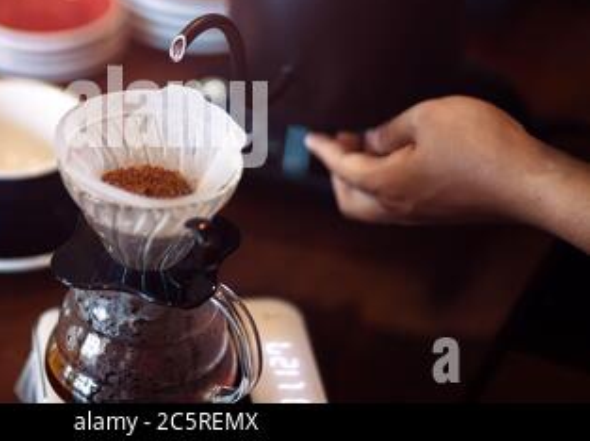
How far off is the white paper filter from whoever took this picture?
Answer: 94.4 cm.
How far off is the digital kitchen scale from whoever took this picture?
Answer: 105.3 cm.
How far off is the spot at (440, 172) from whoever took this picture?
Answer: 103.6 cm.
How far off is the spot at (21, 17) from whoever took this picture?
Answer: 131.2 cm.
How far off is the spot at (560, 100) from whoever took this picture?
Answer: 133.6 cm.
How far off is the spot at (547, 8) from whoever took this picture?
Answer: 144.8 cm.
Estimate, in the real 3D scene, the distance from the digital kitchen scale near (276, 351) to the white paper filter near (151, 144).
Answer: 18.2 cm.
